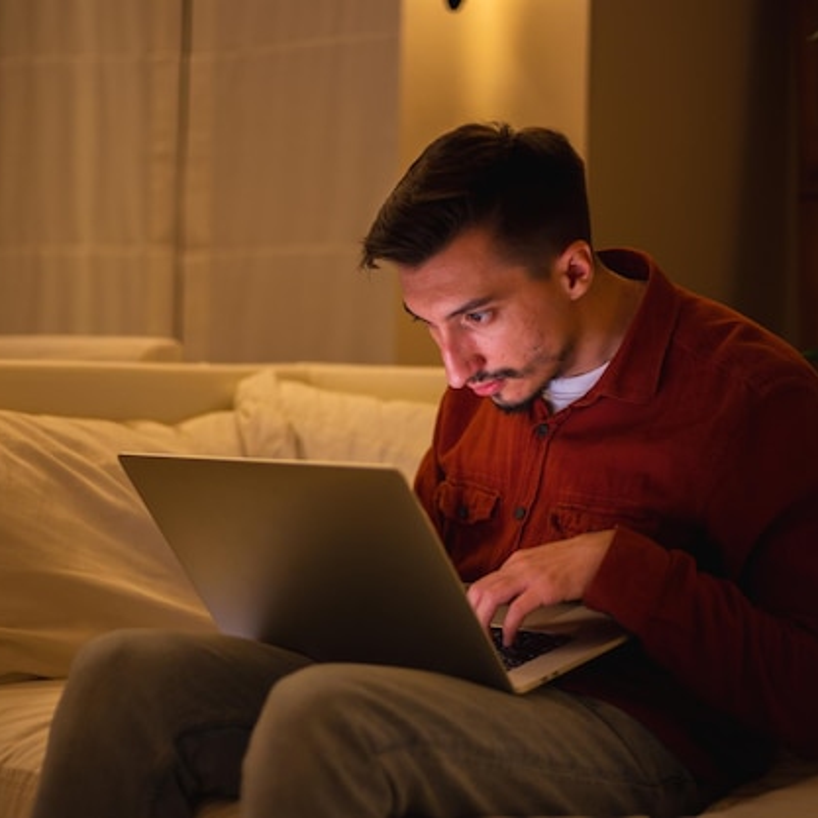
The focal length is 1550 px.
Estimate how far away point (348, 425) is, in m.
2.38
